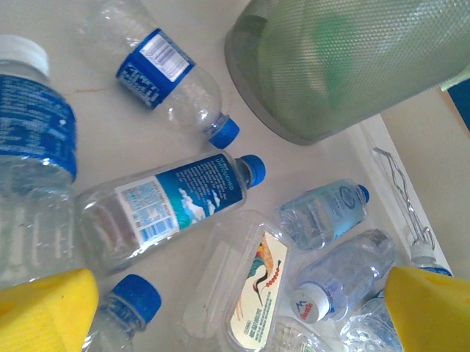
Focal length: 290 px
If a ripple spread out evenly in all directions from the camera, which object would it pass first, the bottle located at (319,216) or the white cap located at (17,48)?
the white cap

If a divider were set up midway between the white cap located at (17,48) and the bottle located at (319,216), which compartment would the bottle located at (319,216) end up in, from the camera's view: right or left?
right

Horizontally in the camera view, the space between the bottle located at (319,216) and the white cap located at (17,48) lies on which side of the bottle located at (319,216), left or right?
left

